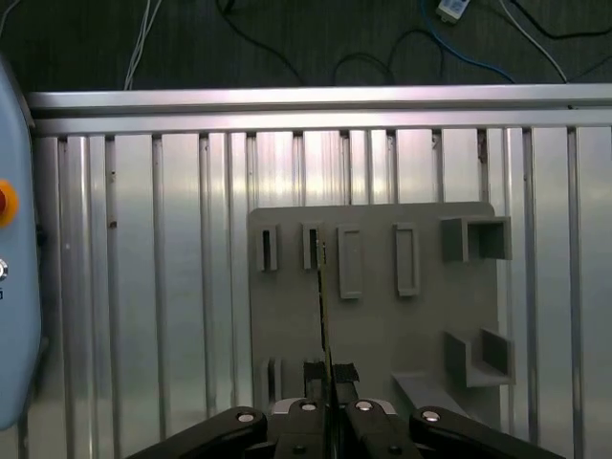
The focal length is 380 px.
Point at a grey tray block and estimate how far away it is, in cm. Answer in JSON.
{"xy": [481, 243], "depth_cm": 31.4}
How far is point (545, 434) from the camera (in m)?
0.324
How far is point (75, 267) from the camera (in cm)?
31.5
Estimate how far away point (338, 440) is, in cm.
11.8
